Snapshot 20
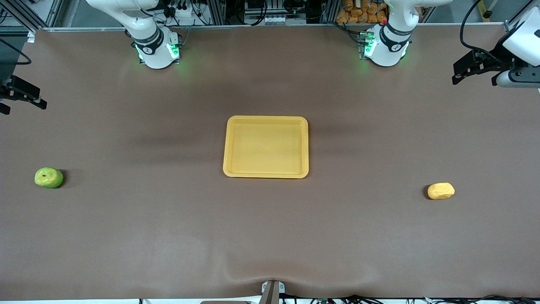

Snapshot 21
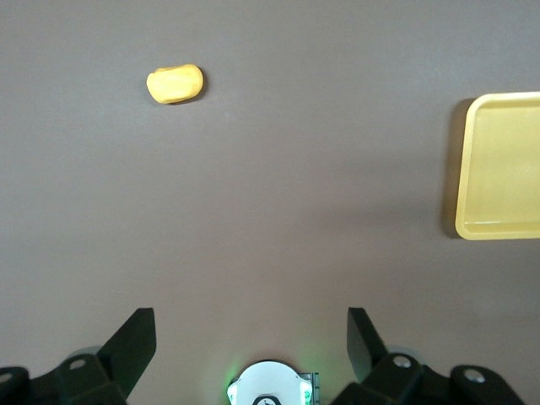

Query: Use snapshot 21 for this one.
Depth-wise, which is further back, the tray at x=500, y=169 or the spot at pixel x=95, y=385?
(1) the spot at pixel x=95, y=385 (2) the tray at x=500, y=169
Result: (2) the tray at x=500, y=169
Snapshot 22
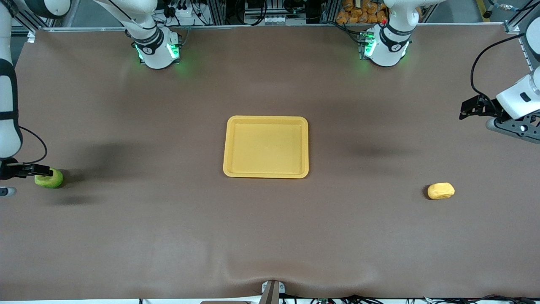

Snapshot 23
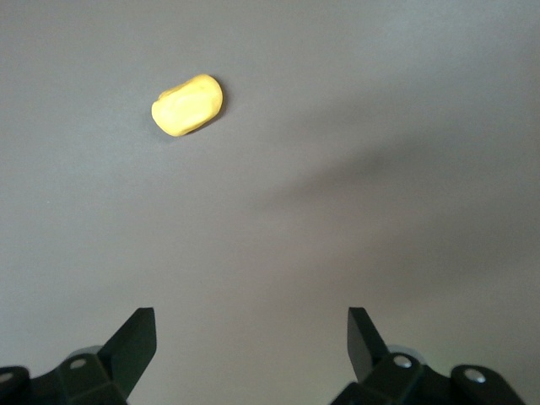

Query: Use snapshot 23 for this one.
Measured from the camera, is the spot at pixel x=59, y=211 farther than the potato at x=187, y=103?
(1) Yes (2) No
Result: (1) Yes
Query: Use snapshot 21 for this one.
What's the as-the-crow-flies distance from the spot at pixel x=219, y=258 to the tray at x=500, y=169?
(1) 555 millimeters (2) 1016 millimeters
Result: (1) 555 millimeters
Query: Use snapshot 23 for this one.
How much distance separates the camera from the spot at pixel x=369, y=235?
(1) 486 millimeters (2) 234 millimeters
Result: (1) 486 millimeters
